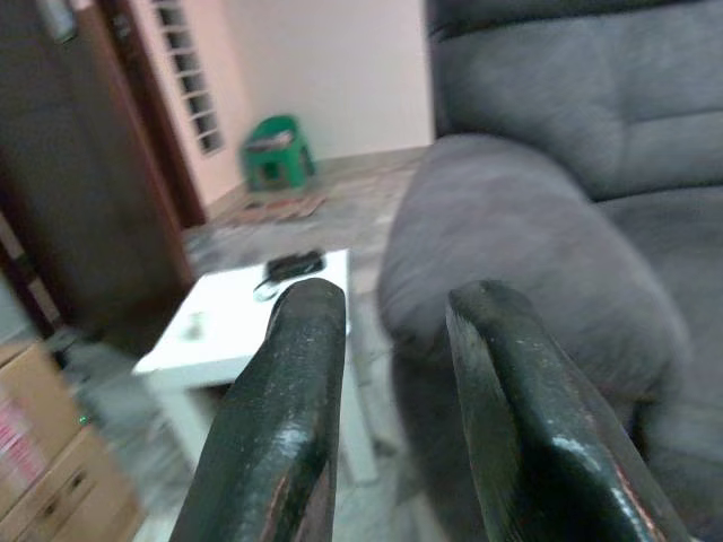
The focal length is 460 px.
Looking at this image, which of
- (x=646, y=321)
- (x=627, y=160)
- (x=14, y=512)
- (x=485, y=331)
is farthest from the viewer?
(x=627, y=160)

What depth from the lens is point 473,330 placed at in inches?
3.03

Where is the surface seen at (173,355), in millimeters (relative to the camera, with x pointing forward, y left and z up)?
(775, 326, -148)

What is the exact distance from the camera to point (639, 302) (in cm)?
36.7

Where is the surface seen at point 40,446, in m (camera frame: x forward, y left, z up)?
(0.731, 0.523, -0.287)

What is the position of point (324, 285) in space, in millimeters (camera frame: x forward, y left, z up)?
(93, 8, -3)

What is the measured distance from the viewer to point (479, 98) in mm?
844

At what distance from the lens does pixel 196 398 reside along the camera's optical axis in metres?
0.803

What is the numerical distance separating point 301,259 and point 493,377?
91.8 cm

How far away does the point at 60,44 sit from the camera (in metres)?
0.875

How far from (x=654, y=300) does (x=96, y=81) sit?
0.969 meters

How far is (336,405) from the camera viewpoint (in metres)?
0.063

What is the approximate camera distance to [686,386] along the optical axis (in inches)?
16.11

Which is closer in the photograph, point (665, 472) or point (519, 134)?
point (665, 472)

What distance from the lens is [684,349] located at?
37.6cm

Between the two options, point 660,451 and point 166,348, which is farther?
point 166,348

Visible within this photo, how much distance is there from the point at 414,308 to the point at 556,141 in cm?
59.5

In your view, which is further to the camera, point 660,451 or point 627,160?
point 627,160

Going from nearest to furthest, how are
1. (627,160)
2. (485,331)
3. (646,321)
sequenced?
(485,331) → (646,321) → (627,160)

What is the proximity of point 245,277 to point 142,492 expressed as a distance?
0.500 meters

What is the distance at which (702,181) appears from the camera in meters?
0.803

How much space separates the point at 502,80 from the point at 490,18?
0.399ft

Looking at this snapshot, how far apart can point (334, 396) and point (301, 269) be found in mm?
890
